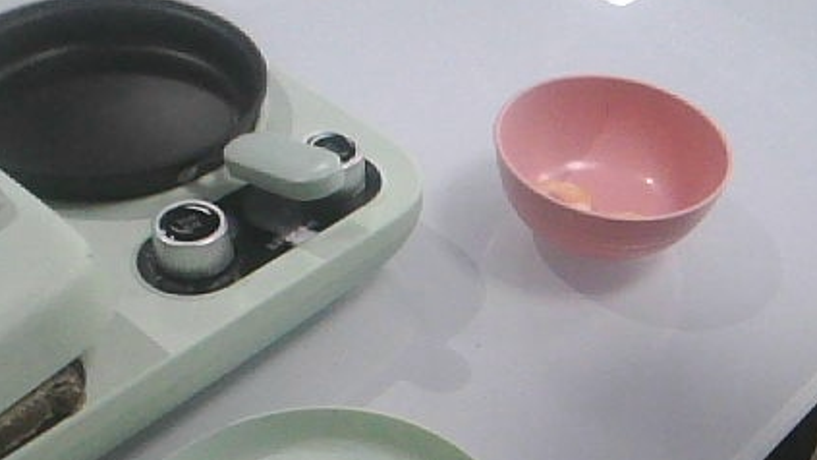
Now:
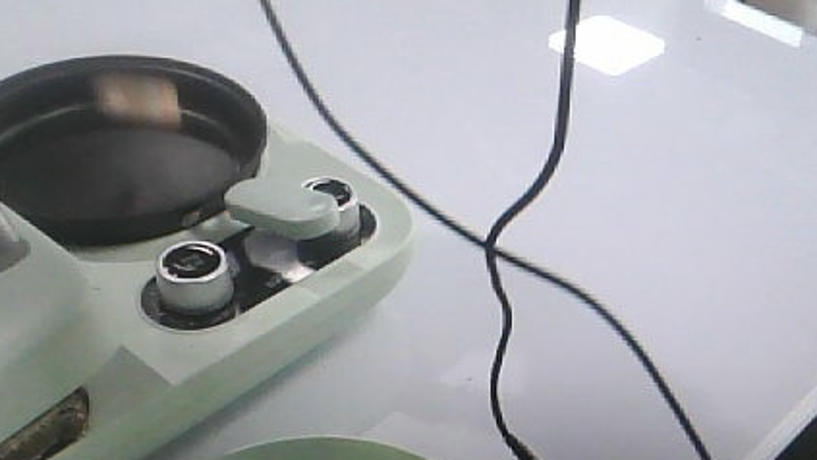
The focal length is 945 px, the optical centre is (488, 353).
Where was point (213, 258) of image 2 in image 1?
[211, 219]
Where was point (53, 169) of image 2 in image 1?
[43, 120]
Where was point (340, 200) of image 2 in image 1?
[344, 156]
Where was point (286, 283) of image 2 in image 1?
[288, 245]
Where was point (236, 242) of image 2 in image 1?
[235, 200]
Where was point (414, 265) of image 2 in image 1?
[420, 225]
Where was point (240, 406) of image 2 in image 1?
[241, 372]
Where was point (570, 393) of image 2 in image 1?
[582, 360]
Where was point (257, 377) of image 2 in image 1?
[259, 344]
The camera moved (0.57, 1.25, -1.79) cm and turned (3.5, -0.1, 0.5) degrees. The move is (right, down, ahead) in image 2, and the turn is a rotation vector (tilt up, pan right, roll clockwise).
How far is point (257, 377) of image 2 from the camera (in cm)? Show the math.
In image 1: (259, 344)
Lens distortion: small
Without the rotation = (259, 344) rotated by (-3.5, 0.1, -0.5) degrees = (261, 404)
Parallax in y = 404 - 377 = 27 px
Pixels from centre = 404 - 353 = 51 px
Depth = (focal length · move down - pixels from centre · move ahead) / parallax = (945 · 1.25 - 51 · (-1.79)) / 27 = (1181.25 - (-91.29)) / 27 = 1272.54 / 27 = 47.1 cm
